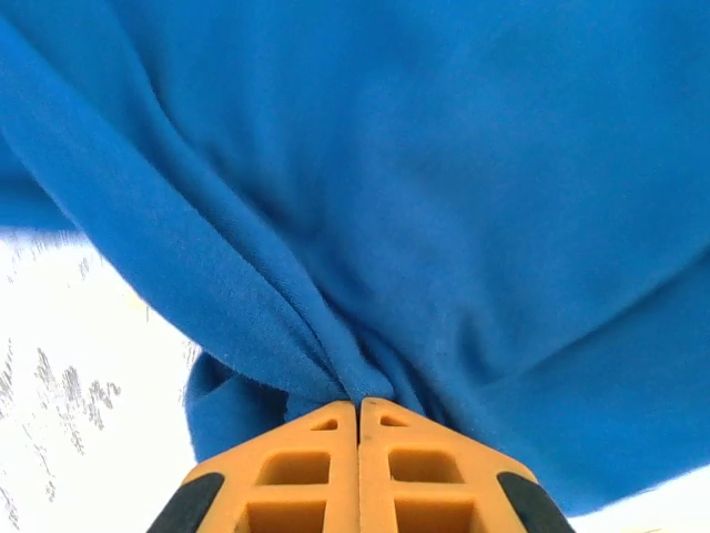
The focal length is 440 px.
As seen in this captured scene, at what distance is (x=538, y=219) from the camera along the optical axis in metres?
0.14

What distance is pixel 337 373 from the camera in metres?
0.11

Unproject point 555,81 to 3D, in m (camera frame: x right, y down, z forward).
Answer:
(0.064, -0.059, 0.139)

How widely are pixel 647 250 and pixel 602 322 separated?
2.7cm

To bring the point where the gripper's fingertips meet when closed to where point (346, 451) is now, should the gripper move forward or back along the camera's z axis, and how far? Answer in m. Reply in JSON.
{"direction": "back", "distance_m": 0.023}

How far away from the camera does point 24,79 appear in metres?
0.12

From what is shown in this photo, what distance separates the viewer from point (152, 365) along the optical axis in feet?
0.55

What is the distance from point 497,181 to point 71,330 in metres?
0.17

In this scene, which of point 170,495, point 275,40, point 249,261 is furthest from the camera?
point 170,495

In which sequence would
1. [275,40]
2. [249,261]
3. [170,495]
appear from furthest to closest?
[170,495] > [275,40] > [249,261]

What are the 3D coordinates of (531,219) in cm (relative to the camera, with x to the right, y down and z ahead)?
(5.6, -1.5, 13.8)

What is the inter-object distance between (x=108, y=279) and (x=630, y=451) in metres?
0.19

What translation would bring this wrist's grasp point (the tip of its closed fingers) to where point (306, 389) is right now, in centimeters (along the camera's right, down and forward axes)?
(-1.3, -0.2, 1.9)

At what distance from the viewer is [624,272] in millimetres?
136

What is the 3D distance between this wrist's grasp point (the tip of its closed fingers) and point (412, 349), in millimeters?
39

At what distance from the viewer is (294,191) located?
0.14 meters

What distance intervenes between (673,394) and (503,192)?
0.08m

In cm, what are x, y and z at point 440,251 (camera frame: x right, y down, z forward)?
(2.6, -0.4, 13.6)

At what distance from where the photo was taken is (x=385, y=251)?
135 mm

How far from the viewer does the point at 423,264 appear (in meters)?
0.14

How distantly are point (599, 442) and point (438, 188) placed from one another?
9.4 centimetres

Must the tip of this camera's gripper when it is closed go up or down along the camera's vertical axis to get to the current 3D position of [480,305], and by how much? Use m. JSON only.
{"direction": "up", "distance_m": 0.022}

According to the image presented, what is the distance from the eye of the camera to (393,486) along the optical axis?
6.1cm

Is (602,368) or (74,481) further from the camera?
(74,481)

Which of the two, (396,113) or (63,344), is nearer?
(396,113)

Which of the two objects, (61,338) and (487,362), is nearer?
(487,362)

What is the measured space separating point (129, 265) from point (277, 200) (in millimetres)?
48
